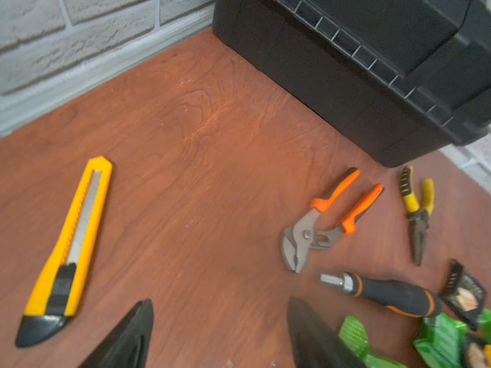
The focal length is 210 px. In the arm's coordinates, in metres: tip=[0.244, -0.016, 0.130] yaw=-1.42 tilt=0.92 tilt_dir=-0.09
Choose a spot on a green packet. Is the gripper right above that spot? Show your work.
Green packet: at (352, 334)
Spot straight below the gripper: (184, 295)
Gap right in the image ≈ 0.185 m
Gap up in the image ≈ -0.039 m
Image right, in the arm's axes = (cos(yaw), sin(yaw)) = (cos(-1.42), sin(-1.42)) = (0.150, -0.989)
Image up, in the arm's axes = (-sin(yaw), cos(yaw)) = (0.989, 0.150)
Move = gap right · image right + gap up · image up = 0.185 · (0.150, -0.989) + (-0.039) · (0.989, 0.150) = (-0.011, -0.189) m
Goal = tip + move = (0.244, -0.016) + (-0.011, -0.189) = (0.233, -0.205) m
Length of the move = √((-0.011)² + (-0.189)²) = 0.189 m
Lined up (within 0.02 m)? 0.189 ≥ 0.02, so no
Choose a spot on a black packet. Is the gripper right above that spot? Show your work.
Black packet: at (460, 280)
Spot straight below the gripper: (184, 295)
Gap right in the image ≈ 0.390 m
Gap up in the image ≈ 0.013 m
Image right, in the arm's axes = (cos(yaw), sin(yaw)) = (cos(-1.42), sin(-1.42)) = (0.150, -0.989)
Image up, in the arm's axes = (-sin(yaw), cos(yaw)) = (0.989, 0.150)
Move = gap right · image right + gap up · image up = 0.390 · (0.150, -0.989) + 0.013 · (0.989, 0.150) = (0.071, -0.384) m
Goal = tip + move = (0.244, -0.016) + (0.071, -0.384) = (0.315, -0.400) m
Length of the move = √(0.071² + (-0.384)²) = 0.391 m
Lined up (within 0.02 m)? 0.391 ≥ 0.02, so no
